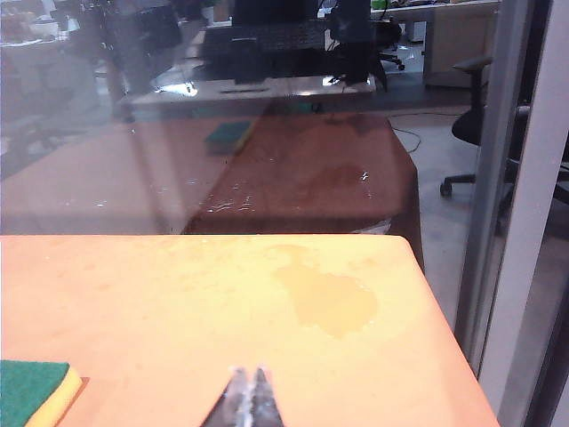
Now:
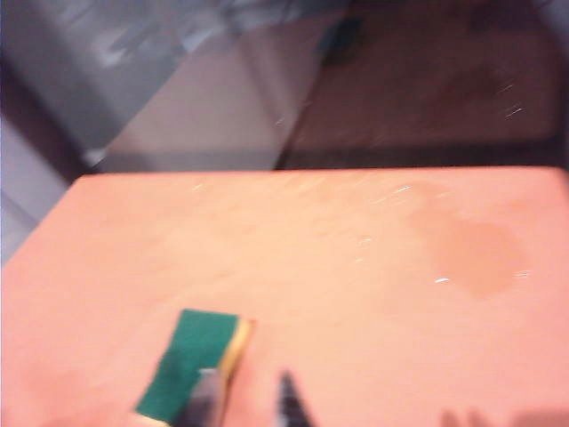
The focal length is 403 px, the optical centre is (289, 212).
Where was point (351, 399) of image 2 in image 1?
out of view
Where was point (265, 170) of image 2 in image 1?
[134, 234]
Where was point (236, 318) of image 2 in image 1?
[63, 367]
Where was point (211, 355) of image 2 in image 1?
[22, 411]
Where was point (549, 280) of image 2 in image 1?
[398, 320]
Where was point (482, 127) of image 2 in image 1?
[343, 205]
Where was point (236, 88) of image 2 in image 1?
[121, 168]
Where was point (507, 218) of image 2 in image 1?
[362, 271]
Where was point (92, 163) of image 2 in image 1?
out of view
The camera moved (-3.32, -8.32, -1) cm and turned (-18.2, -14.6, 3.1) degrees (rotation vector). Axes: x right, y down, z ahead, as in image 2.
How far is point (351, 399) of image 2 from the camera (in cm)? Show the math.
In image 1: out of view, so can't triangulate
Depth by eye ≈ 33.1 cm
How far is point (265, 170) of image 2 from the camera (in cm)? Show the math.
In image 1: (134, 234)
Lens distortion: small
Without the rotation = (134, 234) rotated by (18.2, 14.6, -3.1) degrees = (239, 111)
Disparity in y = 111 - 170 = -59 px
Pixels from centre = 111 - 212 = -101 px
Depth = (focal length * move down - pixels from centre * move ahead) / disparity = (403 * (-8.32) - (-101) * (-1)) / (-59) = (-3352.96 - 101) / (-59) = -3453.96 / (-59) = 58.5 cm
